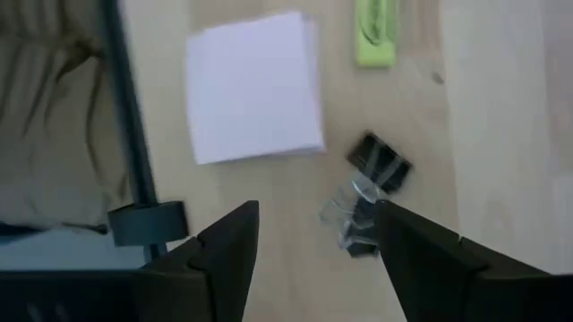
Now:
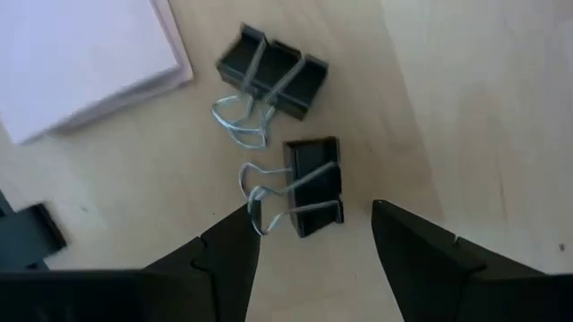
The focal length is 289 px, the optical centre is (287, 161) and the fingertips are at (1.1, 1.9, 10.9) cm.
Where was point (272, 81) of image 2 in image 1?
[381, 169]
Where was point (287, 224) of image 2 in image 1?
[345, 248]
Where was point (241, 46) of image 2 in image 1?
[366, 143]
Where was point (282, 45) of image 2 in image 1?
[389, 148]
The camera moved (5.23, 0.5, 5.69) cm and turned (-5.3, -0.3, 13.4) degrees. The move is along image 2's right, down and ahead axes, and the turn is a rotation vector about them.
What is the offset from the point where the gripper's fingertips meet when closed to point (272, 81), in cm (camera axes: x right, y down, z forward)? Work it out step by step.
Match in image 1: (381, 169)
Lens distortion: small
Without the rotation = (381, 169) rotated by (5.3, 0.3, -13.4) degrees = (379, 120)
Parallax in x = 379 - 272 = 107 px
Pixels from centre = 379 - 287 = 92 px
Depth = (focal length * move right - pixels from centre * move ahead) / parallax = (289 * 5.23 - 92 * 5.69) / 107 = (1511.47 - 523.48) / 107 = 987.99 / 107 = 9.2 cm
Right of the camera = (x - centre x) * depth / focal length = (272 - 287) * 9.2 / 289 = -0.5 cm
Down from the camera = (y - centre y) * depth / focal length = (81 - 161) * 9.2 / 289 = -2.5 cm
Offset = (right, down, depth) - fingertips = (-0.5, -2.5, 9.2) - (1.1, 1.9, 10.9) = (-1.6, -4.4, -1.7) cm
If I closed now, would that point be between the fingertips? no
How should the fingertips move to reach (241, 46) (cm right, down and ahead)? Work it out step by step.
Match in image 1: (366, 143)
Lens distortion: small
Without the rotation = (366, 143) rotated by (5.3, 0.3, -13.4) degrees = (359, 98)
Parallax in x = 359 - 241 = 118 px
Pixels from centre = 359 - 287 = 72 px
Depth = (focal length * move right - pixels from centre * move ahead) / parallax = (289 * 5.23 - 72 * 5.69) / 118 = (1511.47 - 409.68) / 118 = 1101.79 / 118 = 9.3 cm
Right of the camera = (x - centre x) * depth / focal length = (241 - 287) * 9.3 / 289 = -1.5 cm
Down from the camera = (y - centre y) * depth / focal length = (46 - 161) * 9.3 / 289 = -3.7 cm
Offset = (right, down, depth) - fingertips = (-1.5, -3.7, 9.3) - (1.1, 1.9, 10.9) = (-2.6, -5.6, -1.6) cm
If I closed now, would that point be between the fingertips? no
